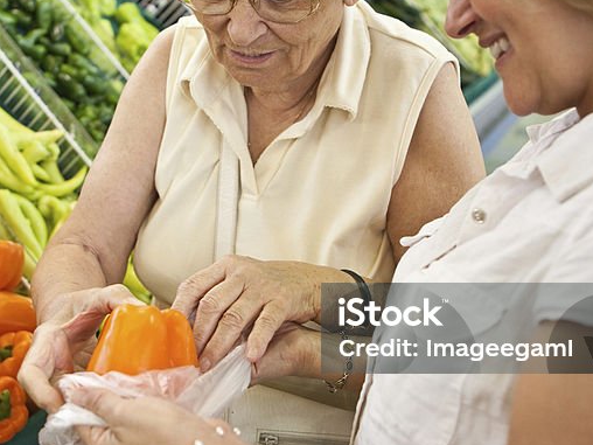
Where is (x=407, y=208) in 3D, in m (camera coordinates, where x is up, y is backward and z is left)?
(0.03, -1.87, -0.20)

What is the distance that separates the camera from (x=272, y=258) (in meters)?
1.90

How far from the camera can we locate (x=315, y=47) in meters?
1.86

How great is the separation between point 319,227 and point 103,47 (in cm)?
217

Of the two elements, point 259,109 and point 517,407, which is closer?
point 517,407

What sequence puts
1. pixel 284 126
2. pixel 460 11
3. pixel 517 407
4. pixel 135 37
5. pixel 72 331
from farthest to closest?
pixel 135 37 > pixel 284 126 > pixel 72 331 > pixel 460 11 > pixel 517 407

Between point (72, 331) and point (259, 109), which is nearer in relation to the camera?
point (72, 331)

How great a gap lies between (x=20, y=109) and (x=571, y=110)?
2.36 metres

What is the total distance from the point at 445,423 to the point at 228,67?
938 millimetres

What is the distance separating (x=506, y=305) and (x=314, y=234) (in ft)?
2.60

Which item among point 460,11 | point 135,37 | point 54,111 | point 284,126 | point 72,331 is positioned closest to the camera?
point 460,11

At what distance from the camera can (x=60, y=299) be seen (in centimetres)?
179

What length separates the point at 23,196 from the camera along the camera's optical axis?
2.97 m

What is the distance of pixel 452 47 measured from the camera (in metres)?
6.09

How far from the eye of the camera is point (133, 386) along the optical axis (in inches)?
57.1

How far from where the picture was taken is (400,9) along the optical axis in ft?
19.6

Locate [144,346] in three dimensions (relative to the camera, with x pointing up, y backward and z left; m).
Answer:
(-0.19, -1.52, 0.23)

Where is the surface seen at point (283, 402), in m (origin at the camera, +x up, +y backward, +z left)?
(-0.32, -1.81, 0.03)

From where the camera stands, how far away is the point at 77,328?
5.42ft

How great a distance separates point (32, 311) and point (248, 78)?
36.2 inches

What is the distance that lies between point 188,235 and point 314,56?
418 millimetres

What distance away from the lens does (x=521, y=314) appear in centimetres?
107

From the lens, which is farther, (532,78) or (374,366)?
(374,366)
